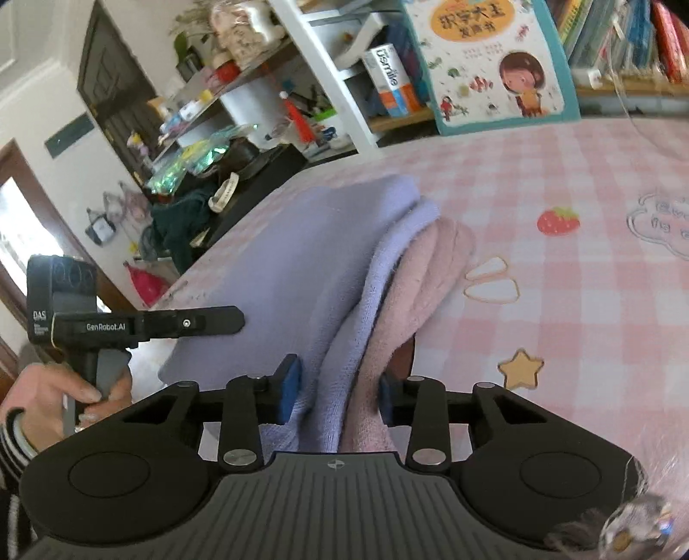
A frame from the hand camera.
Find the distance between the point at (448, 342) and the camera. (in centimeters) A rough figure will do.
About 18 centimeters.
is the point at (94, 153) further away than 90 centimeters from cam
Yes.
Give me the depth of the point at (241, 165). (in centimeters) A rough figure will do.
About 69 centimeters.
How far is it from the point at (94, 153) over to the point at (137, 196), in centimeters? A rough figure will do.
About 55 centimeters.
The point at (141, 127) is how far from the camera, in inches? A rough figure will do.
About 61 inches.
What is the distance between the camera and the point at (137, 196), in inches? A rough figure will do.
About 85 inches.
